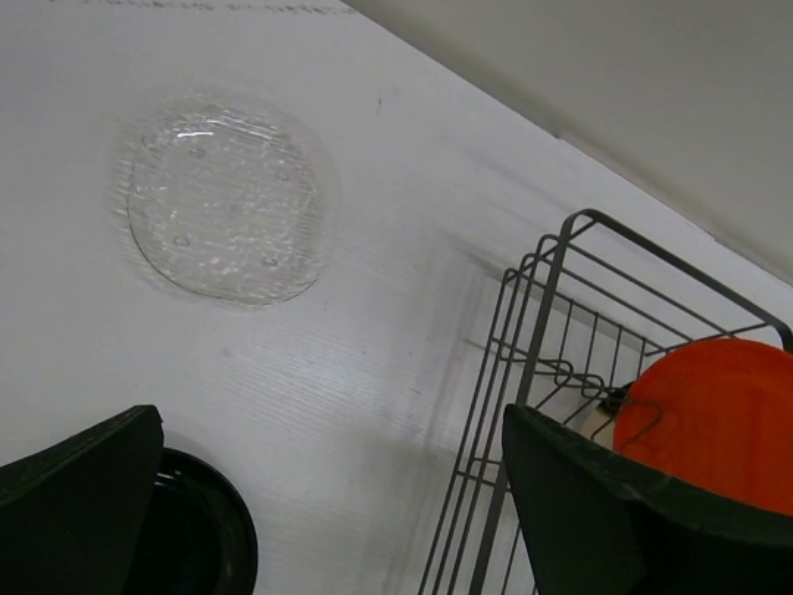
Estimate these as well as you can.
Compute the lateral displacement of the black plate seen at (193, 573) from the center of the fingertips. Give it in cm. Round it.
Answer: left: 10 cm
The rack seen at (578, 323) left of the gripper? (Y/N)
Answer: N
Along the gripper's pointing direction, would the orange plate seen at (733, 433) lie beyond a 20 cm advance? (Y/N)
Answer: N
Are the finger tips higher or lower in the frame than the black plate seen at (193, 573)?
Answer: higher
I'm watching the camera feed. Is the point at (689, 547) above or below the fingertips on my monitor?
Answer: below
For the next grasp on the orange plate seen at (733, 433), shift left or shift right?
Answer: right
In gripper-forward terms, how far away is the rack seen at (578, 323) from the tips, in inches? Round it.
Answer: 11 in
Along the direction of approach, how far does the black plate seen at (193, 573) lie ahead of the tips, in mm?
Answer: 42 mm
